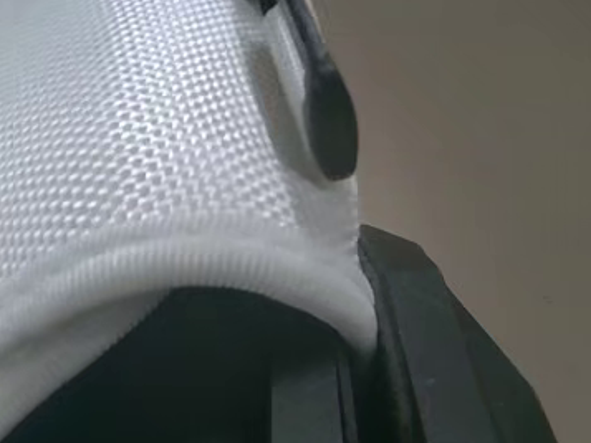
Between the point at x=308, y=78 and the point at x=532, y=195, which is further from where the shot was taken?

The point at x=532, y=195.

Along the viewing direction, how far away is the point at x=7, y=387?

About 63 mm.

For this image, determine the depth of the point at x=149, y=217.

About 59 mm.

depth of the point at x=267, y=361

About 61 mm.

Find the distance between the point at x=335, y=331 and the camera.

About 65 mm.

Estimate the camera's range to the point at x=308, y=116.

About 66 mm.

